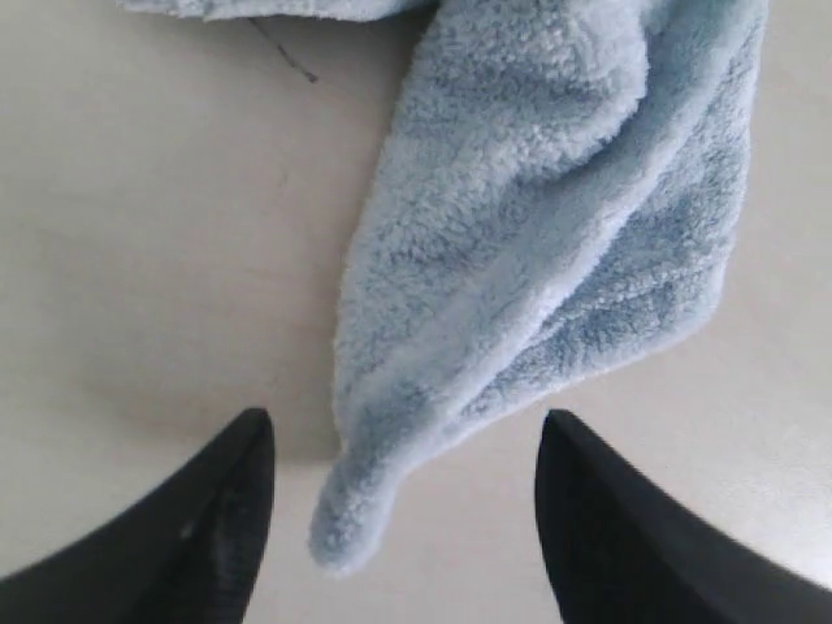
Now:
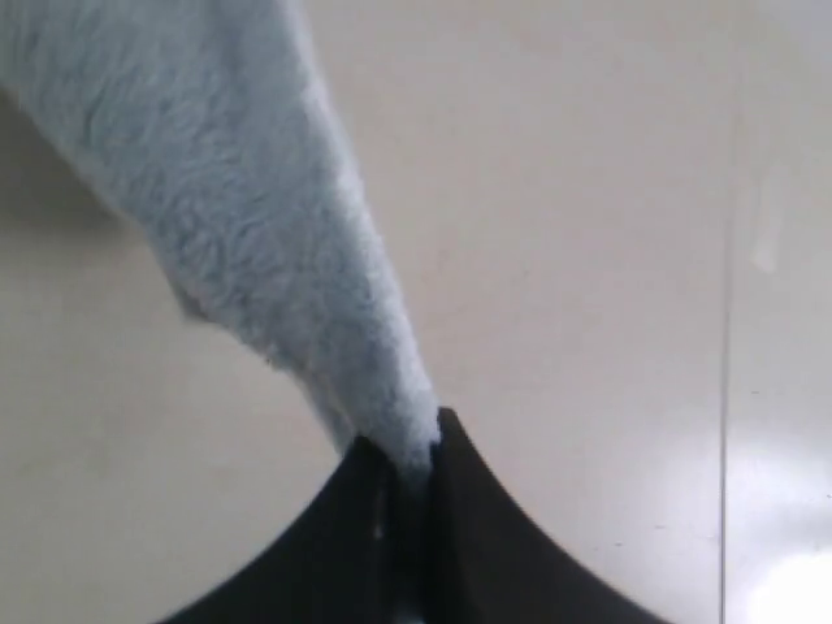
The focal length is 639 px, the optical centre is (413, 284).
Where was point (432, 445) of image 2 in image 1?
on the gripper
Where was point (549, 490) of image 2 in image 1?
out of view
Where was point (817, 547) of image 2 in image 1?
out of view
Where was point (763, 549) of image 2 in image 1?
out of view
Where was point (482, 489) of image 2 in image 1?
on the gripper
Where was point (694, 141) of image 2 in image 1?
out of view
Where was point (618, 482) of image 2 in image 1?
out of view
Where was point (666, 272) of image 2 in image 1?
out of view
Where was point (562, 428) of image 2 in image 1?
out of view
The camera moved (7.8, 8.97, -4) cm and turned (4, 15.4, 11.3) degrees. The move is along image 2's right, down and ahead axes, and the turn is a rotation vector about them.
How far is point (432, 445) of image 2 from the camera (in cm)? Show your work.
Match in image 1: it moves with the camera, so can't triangulate
Depth ≈ 10.1 cm
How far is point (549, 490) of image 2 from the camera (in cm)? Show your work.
Match in image 1: out of view, so can't triangulate
Depth ≈ 30.9 cm
